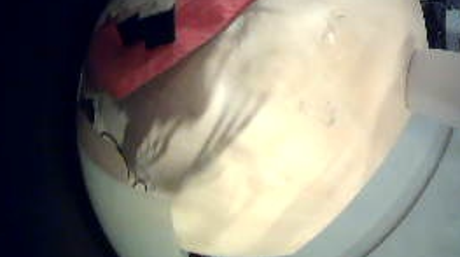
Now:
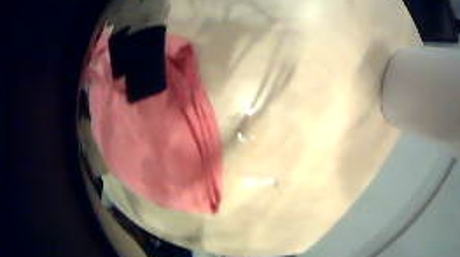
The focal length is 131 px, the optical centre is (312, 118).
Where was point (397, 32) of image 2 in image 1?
[419, 36]
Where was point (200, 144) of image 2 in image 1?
moved
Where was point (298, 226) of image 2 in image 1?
[314, 205]
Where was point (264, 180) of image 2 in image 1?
[325, 109]
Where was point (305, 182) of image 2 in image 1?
[351, 131]
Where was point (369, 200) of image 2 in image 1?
[353, 202]
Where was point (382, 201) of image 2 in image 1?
[366, 204]
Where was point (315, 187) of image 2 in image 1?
[354, 144]
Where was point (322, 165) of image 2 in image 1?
[368, 116]
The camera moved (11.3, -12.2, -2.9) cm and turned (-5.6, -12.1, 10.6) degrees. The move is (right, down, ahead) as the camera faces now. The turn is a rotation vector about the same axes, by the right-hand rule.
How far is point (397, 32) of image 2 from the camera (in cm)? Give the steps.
In image 1: (419, 36)
Lens distortion: too large to triangulate
Estimated depth: about 18.7 cm
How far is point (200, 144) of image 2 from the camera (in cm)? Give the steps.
In image 1: it moved, so can't triangulate
Estimated depth: about 11.0 cm
